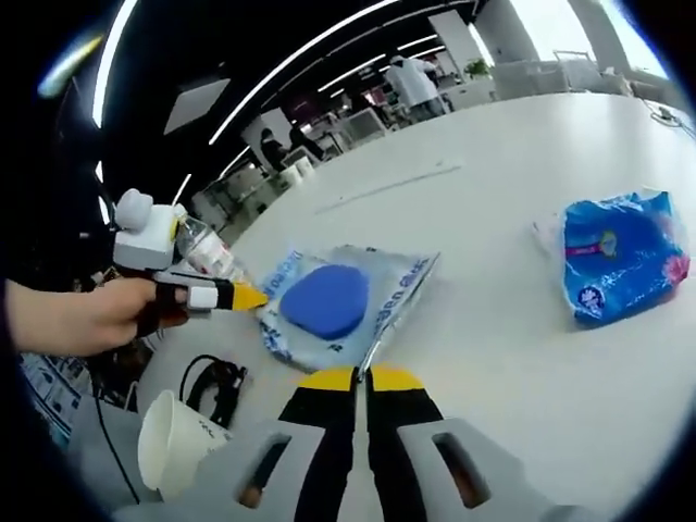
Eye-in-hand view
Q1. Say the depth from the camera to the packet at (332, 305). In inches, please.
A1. 7.3 inches.

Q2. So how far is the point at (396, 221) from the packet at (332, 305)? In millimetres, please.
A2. 136 millimetres.

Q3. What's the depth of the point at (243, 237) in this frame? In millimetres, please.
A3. 724 millimetres.

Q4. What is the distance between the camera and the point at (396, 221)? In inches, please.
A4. 10.6 inches.

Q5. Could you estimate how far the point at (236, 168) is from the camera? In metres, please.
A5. 4.569 metres.

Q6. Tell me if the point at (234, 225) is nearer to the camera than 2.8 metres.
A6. Nope.

